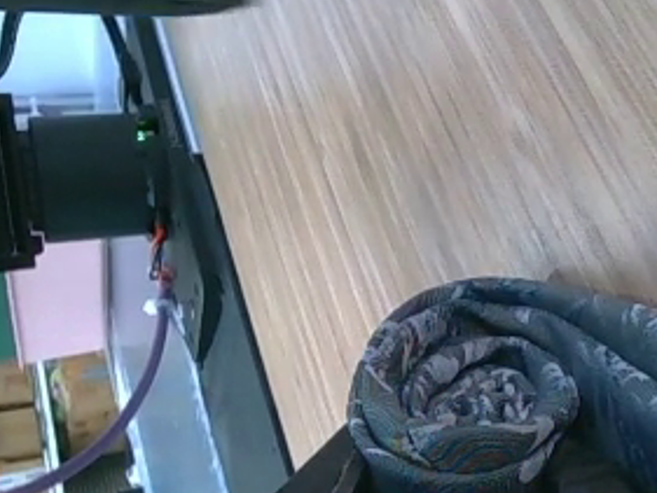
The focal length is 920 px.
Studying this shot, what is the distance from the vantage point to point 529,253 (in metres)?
0.16

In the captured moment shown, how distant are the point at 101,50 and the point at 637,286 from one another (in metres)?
0.63

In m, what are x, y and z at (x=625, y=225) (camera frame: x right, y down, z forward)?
(0.044, -0.003, 0.133)

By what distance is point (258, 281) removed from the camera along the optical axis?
1.200 ft

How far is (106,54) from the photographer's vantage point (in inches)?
26.89

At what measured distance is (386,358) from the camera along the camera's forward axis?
0.448 ft

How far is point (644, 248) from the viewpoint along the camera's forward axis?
0.424ft

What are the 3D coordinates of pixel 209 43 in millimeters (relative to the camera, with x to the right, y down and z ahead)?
(-47, -82, 398)

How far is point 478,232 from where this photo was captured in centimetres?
18.1

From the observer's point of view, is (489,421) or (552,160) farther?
(552,160)

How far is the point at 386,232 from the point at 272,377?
0.15 meters

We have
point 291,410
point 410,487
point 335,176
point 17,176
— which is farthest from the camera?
point 17,176

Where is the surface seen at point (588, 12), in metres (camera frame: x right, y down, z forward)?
(0.040, -0.036, 0.139)

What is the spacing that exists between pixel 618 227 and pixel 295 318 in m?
0.19

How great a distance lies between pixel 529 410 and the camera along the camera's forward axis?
0.13m

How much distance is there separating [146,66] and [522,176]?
0.38 metres

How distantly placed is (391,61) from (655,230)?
101 mm

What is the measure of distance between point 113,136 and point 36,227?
57mm

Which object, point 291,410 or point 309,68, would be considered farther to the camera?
point 291,410

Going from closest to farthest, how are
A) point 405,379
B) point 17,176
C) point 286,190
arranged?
point 405,379 → point 286,190 → point 17,176

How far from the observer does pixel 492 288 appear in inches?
6.10

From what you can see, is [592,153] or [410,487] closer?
[410,487]

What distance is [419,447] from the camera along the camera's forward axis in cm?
11.4
